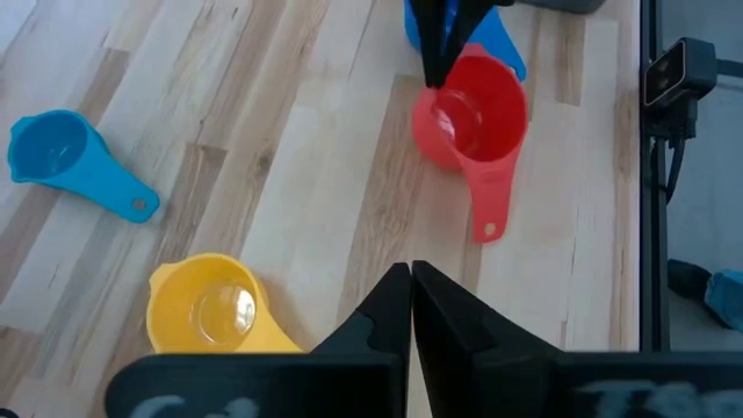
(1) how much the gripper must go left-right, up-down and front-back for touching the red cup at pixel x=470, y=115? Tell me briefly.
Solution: Approximately 0.067 m right, 0.026 m up and 0.219 m forward.
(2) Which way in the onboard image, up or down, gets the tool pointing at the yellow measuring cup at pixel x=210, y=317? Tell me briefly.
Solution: Should be down.
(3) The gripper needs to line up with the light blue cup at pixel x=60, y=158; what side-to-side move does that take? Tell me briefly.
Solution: 0.295 m left, approximately.
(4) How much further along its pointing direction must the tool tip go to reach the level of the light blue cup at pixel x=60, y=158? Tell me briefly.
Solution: About 0.235 m.
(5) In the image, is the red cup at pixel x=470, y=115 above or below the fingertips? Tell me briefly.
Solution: The red cup at pixel x=470, y=115 appears above the fingertips in the image.
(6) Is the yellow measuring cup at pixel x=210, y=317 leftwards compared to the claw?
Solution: Yes
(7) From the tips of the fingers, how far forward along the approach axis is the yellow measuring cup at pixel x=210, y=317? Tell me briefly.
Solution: I'd say 0.151 m.
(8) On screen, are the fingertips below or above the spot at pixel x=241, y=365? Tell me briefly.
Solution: The fingertips appear above the spot at pixel x=241, y=365 in the image.
